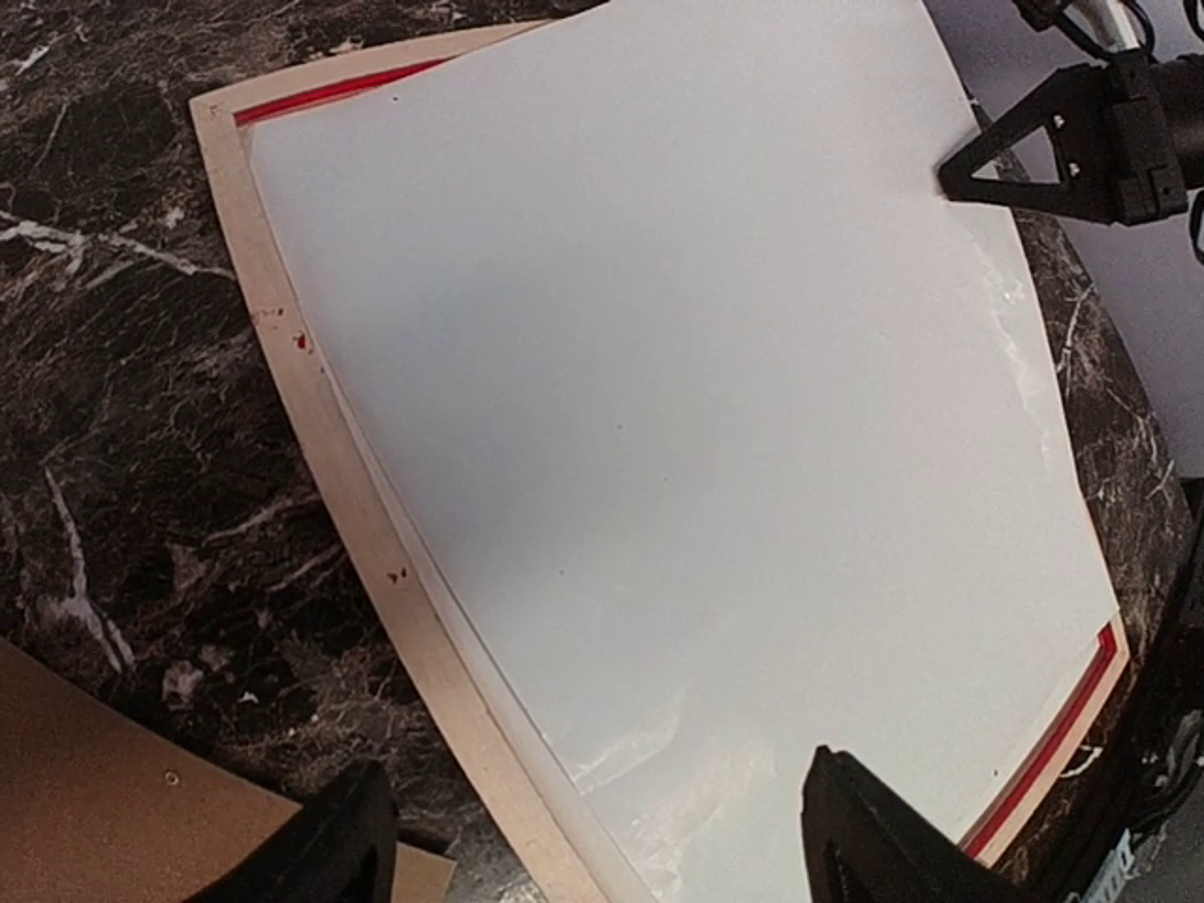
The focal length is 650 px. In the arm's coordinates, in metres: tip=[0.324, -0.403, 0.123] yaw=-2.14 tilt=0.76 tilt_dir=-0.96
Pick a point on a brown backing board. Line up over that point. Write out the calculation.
Brown backing board: at (115, 817)
Where the gripper would land: (495, 724)
Error right in the picture ~ -0.119 m
Error up in the picture ~ -0.040 m
Picture right, in the arm's axes = (cos(yaw), sin(yaw)) = (cos(-2.14), sin(-2.14)) = (-0.539, -0.842)
Picture up, in the arm's axes = (-sin(yaw), cos(yaw)) = (0.842, -0.539)
Move = error right * picture right + error up * picture up = -0.119 * (-0.539, -0.842) + (-0.040) * (0.842, -0.539) = (0.030, 0.122) m
Goal = tip + move = (0.324, -0.403) + (0.030, 0.122) = (0.354, -0.281) m
Length of the move = sqrt(0.030**2 + 0.122**2) = 0.126 m
Lined up before moving (within 0.02 m)? 0.126 >= 0.02, so no
